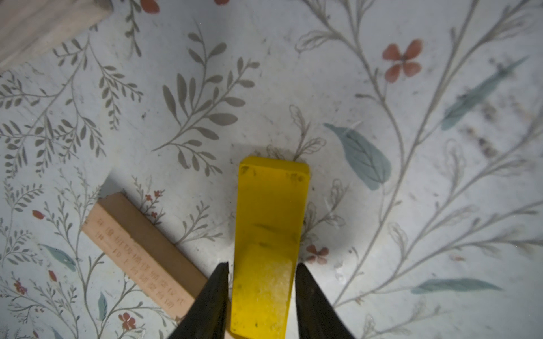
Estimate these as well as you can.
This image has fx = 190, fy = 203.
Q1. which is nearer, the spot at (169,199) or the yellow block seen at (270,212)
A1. The nearer one is the yellow block seen at (270,212).

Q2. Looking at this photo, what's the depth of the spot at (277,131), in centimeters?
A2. Somewhere near 8.7 cm.

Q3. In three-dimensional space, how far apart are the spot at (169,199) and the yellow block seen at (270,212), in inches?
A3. ~2.4 in

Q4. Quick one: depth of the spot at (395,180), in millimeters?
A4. Roughly 82 mm from the viewpoint.

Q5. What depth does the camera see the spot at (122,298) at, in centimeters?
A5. Roughly 13.8 cm from the viewpoint.

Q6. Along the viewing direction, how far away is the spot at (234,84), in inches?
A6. Roughly 3.4 in from the viewpoint.

